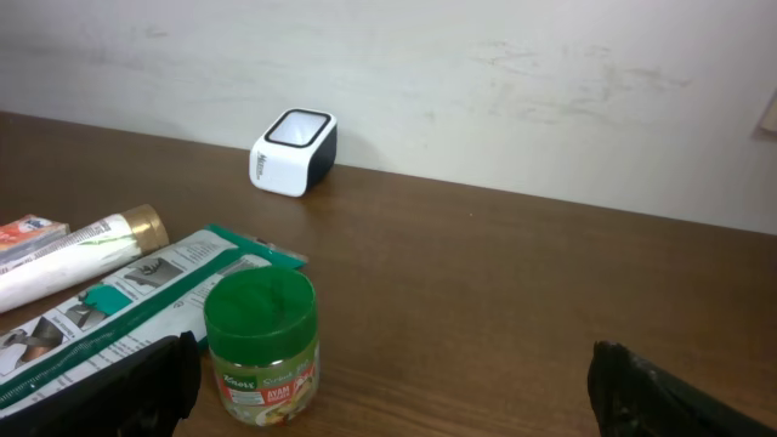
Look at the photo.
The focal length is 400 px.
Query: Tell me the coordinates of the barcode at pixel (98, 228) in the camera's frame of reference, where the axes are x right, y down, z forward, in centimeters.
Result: -26.4, 1.1, 36.0
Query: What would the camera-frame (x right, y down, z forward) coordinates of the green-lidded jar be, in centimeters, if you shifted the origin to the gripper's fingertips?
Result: -7.4, 1.6, 14.0
